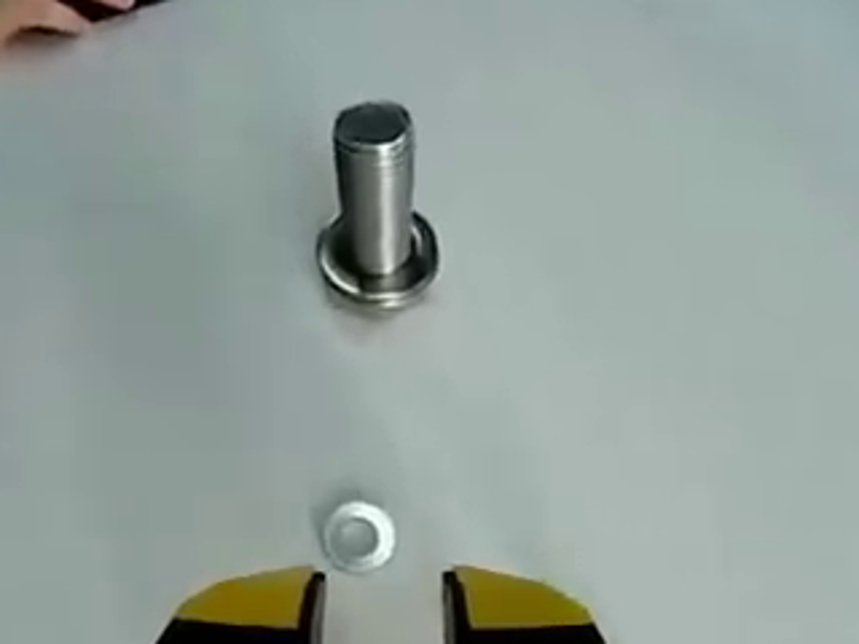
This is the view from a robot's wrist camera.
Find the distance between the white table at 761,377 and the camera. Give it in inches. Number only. 6.4
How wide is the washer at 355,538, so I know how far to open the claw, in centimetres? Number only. 2.0
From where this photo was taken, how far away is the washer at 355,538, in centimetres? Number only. 14.6
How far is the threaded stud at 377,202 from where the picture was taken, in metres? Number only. 0.139
